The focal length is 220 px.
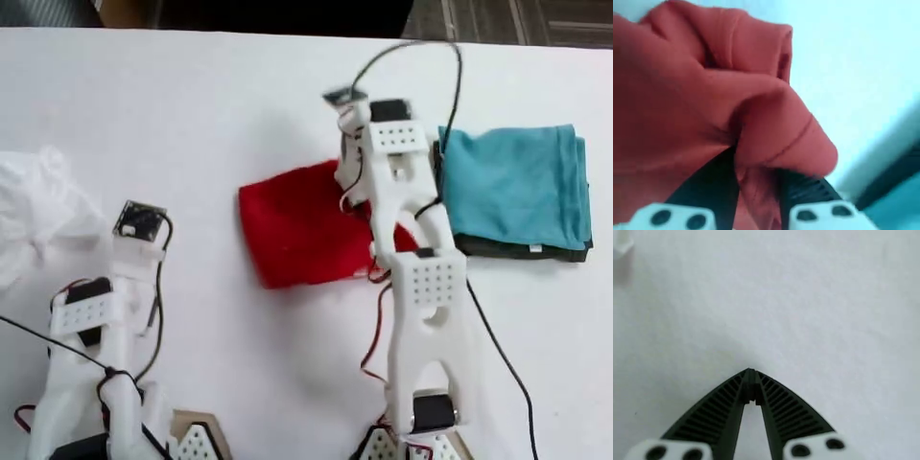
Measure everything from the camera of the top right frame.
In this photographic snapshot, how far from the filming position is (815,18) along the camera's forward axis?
107 mm

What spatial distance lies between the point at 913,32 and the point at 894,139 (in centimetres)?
6.8

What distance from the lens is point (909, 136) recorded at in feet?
0.461

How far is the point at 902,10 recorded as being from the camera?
10.3 cm

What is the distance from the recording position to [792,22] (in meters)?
0.108

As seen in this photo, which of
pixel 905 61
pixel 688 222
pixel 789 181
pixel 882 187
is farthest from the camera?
pixel 882 187

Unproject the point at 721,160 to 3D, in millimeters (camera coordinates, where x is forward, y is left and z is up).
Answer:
(108, 25, -23)

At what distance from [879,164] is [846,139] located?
0.033 metres

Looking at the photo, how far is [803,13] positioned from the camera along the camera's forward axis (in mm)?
106

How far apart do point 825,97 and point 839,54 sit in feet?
0.087

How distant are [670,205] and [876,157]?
13.1 centimetres

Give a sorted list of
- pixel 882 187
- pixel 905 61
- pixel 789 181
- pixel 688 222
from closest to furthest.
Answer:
pixel 688 222, pixel 789 181, pixel 905 61, pixel 882 187

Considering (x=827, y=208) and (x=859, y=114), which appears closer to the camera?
(x=827, y=208)

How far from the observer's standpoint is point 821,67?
12.0 cm

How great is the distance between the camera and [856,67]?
0.390 feet

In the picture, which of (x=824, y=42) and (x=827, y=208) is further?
(x=824, y=42)

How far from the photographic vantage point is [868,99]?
0.129m

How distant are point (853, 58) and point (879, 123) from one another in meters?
0.047

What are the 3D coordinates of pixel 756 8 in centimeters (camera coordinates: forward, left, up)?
(10.6, 0.7, 5.2)

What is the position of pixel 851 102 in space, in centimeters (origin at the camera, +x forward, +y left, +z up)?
(13.0, -4.9, 0.7)

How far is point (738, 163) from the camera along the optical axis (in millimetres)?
107

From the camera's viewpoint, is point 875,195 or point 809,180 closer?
point 809,180
